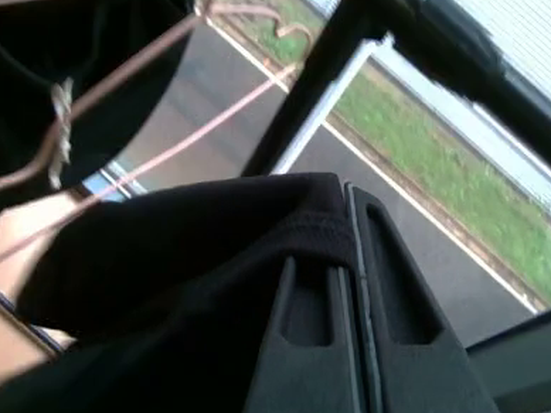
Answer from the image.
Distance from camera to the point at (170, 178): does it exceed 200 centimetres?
No
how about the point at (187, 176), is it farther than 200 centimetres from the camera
No
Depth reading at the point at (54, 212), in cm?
99.8
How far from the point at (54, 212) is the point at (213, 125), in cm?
39.5
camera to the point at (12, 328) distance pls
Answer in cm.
85.9
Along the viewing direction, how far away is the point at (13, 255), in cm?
90.5
